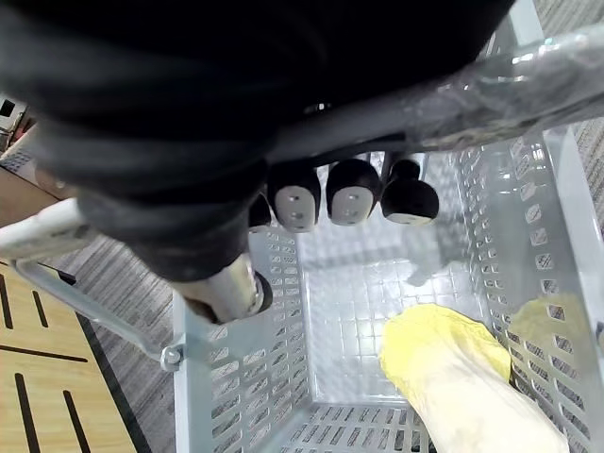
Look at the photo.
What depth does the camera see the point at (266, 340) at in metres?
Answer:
I'd say 0.294m.
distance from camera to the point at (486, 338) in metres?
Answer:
Maybe 0.262m.
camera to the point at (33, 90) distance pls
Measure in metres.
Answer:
Around 0.044m.
